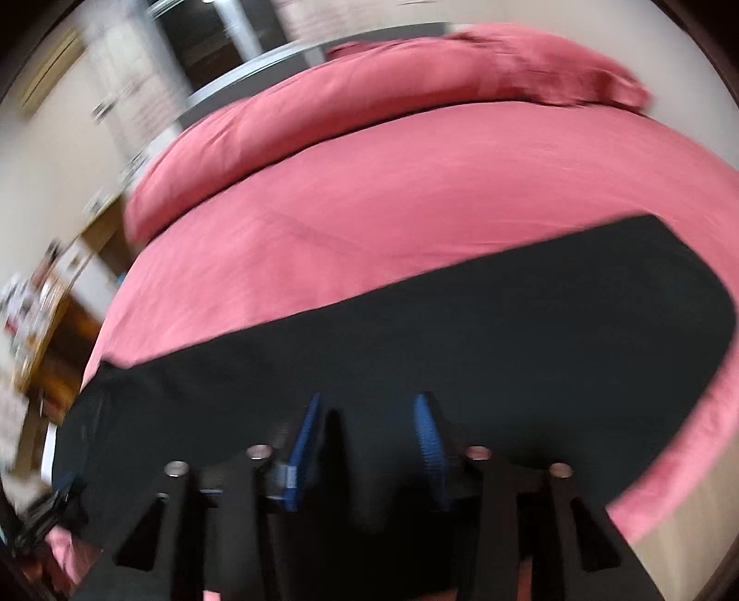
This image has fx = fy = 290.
1. How distant is the bed at column 416, row 194 from the pants at column 462, row 352?
Best guess: 206 millimeters.
2. Work out how far the bed at column 416, row 194 is from the camera's viewpoint.
It's 271 millimeters away.
3. Can you see whether the spot at column 184, row 159 or the pants at column 462, row 352 is farther from the camera?
The spot at column 184, row 159 is the farther one.
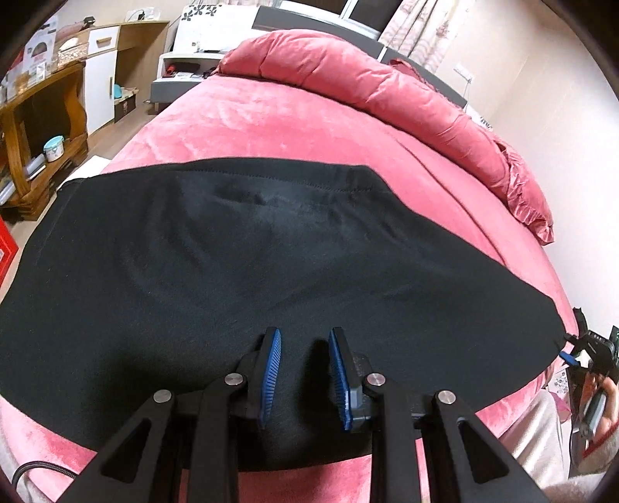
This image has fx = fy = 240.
4. How distant is the spot at column 118, row 335 from the spot at column 334, row 266?
Best guess: 137 millimeters.
5. Work out how far the pants at column 232, row 263 is from the camera's viewpoint.
It's 136 millimeters away.
6. Can you see whether the spot at column 141, row 387 or the spot at column 406, row 254 is farther from the camera?
The spot at column 406, row 254 is the farther one.
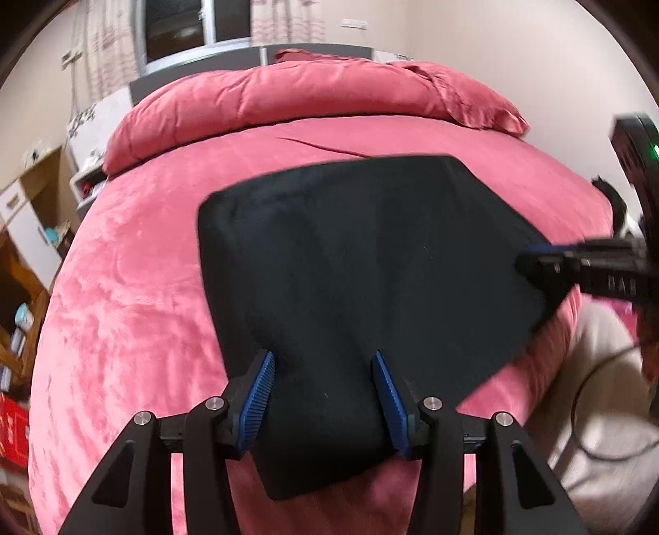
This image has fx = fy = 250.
7. How distant is the spot at column 327, row 415 from the pink bed at column 136, row 288?
Best guess: 235 millimeters.
8. Work out how far the folded black pants at column 370, row 263 is from the camera's viewpoint.
It's 175 millimeters away.
9. Can you see whether the pink bed at column 136, row 288 or the spot at column 306, row 501 is farther from the camera?
The pink bed at column 136, row 288 is the farther one.
